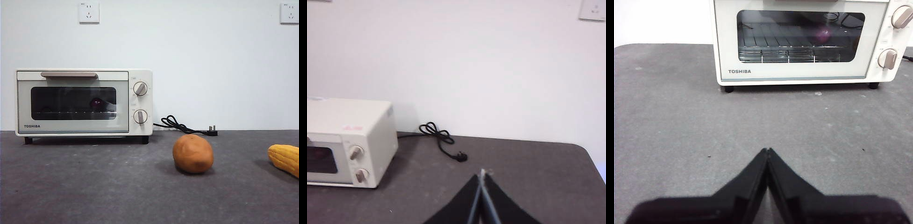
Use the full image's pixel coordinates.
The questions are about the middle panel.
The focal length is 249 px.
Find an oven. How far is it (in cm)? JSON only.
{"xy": [345, 142], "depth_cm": 61.9}
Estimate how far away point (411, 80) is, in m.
0.90
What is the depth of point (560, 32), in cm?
79.9
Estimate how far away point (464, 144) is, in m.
0.96
